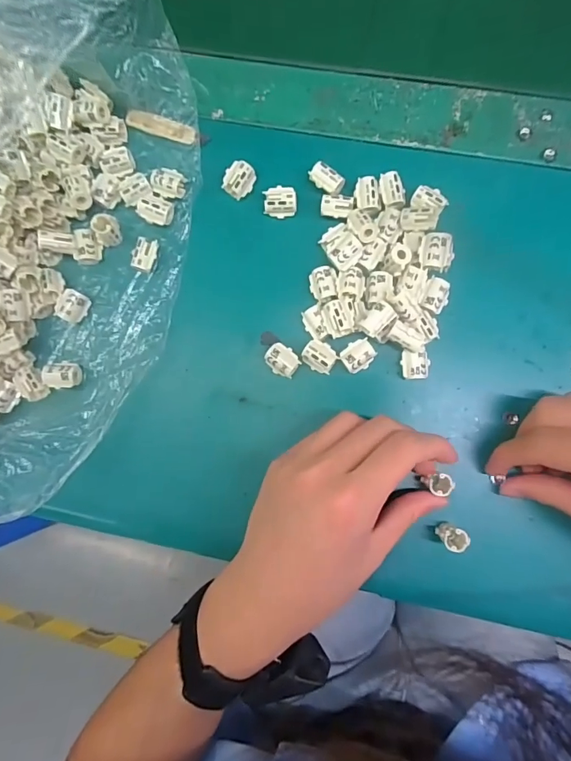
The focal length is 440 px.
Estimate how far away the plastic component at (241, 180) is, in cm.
30.7
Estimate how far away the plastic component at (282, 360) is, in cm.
29.9
